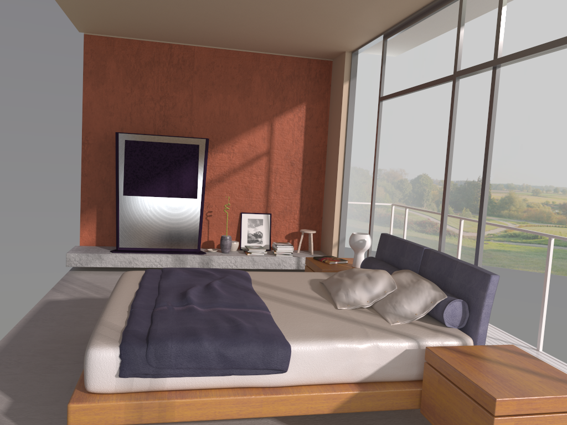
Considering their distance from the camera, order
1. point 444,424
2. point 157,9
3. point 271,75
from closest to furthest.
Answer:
point 444,424
point 157,9
point 271,75

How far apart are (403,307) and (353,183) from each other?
70.8 feet

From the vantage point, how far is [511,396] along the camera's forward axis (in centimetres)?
218

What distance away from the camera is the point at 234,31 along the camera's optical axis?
607 centimetres

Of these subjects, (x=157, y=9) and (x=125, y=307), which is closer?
(x=125, y=307)

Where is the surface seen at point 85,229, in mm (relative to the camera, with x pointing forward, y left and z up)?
(6829, 2753, -243)

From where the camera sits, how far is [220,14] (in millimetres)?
5426

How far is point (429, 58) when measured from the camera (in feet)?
73.9

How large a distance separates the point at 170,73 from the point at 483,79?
18.4 metres

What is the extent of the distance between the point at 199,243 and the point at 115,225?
1252 mm

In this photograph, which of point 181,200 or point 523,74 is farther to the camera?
point 523,74

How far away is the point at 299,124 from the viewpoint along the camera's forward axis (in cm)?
732

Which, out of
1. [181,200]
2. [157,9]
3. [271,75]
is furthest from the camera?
[271,75]

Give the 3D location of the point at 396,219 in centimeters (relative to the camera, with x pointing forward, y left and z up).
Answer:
(2365, -543, -36)

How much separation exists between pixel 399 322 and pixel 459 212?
20.5 m

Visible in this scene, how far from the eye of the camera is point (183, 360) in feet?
8.30

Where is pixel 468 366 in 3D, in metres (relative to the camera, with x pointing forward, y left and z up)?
(2.50, -0.94, -0.78)

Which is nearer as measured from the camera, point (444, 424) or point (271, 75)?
point (444, 424)

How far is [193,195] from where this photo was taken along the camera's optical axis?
6.66 metres

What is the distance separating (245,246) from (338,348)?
14.6 ft

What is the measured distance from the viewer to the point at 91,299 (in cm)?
525

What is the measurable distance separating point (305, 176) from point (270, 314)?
443 cm

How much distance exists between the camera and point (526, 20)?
20661mm
